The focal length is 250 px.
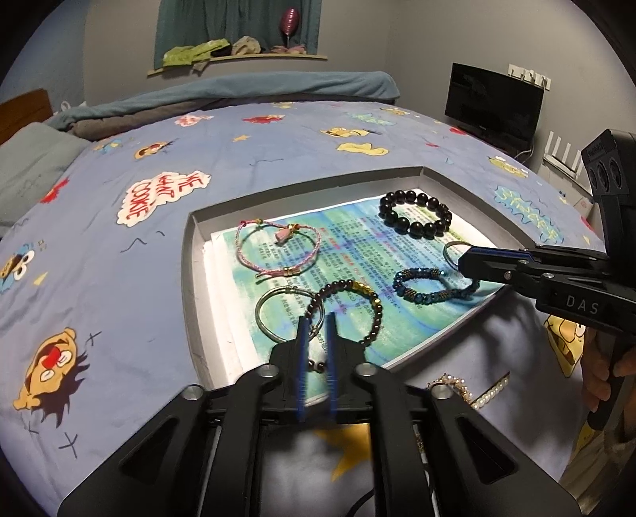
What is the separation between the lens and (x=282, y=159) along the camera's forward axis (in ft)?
1.238

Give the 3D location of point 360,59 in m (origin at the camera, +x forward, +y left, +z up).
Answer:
(1.791, -0.428, 2.034)

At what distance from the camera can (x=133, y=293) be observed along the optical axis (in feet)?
0.547

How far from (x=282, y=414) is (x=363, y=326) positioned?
0.100m

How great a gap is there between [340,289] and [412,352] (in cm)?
8.3

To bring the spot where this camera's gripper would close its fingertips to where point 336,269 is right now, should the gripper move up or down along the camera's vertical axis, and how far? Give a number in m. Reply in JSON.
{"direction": "up", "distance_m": 0.030}

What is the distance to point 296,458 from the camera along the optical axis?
97mm

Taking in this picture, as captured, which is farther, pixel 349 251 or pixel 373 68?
pixel 373 68

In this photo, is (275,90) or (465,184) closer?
(465,184)

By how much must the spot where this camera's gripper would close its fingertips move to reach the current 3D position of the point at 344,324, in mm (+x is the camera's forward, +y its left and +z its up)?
(28, -18, -6)

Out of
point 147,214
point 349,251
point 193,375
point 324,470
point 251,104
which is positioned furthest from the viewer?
point 251,104

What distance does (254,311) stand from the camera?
0.163m

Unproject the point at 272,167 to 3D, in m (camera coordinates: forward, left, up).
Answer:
(0.351, 0.069, 0.146)

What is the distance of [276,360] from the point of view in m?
0.089

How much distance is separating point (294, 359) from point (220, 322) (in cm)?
8.9

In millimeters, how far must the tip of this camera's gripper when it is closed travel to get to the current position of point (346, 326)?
33

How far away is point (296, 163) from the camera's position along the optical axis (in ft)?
1.184

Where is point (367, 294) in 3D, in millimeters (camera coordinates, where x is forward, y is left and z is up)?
(176, -36, -23)

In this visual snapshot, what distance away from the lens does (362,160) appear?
1.260ft

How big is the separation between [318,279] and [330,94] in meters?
1.132

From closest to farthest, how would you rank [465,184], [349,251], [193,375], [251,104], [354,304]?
[193,375] < [354,304] < [349,251] < [465,184] < [251,104]

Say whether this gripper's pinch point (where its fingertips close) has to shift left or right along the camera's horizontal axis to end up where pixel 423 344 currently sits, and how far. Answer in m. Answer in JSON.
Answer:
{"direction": "right", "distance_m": 0.052}

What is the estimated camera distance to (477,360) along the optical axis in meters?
0.135

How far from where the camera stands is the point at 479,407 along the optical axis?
111mm

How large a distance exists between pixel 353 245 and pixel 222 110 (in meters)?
0.925

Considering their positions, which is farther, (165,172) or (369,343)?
(165,172)

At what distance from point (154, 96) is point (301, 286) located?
115.6 cm
